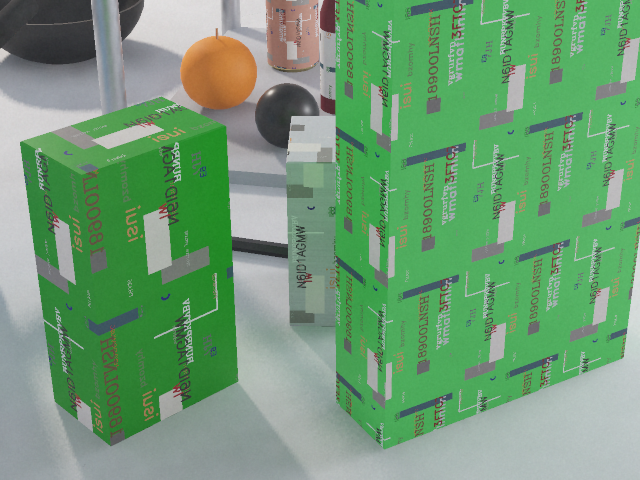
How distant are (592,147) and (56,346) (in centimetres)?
34.0

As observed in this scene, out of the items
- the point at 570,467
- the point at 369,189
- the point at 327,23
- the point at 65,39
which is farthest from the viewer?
the point at 65,39

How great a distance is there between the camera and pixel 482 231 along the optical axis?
698 mm

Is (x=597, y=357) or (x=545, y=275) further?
(x=597, y=357)

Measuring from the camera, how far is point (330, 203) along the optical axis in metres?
0.807

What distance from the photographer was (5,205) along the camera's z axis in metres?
1.020

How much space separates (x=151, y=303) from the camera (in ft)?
2.356

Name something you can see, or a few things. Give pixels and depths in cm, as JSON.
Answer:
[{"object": "box", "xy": [134, 263], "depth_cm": 69.8}, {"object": "ball", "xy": [281, 111], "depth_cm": 105.0}]

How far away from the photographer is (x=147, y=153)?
0.677m

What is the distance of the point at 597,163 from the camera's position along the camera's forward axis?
28.50 inches

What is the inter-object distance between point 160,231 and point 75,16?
0.760m

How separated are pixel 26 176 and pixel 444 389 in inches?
10.79

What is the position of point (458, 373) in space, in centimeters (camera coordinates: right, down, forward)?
(8.3, 8.0, 73.7)

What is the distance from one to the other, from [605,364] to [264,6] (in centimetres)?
80.7

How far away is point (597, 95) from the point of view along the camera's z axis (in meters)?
0.700

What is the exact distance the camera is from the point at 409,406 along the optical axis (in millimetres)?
727

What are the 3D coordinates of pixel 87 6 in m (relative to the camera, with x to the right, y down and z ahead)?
(-0.264, -0.265, 1.399)

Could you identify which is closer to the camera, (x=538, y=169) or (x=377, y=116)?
(x=377, y=116)
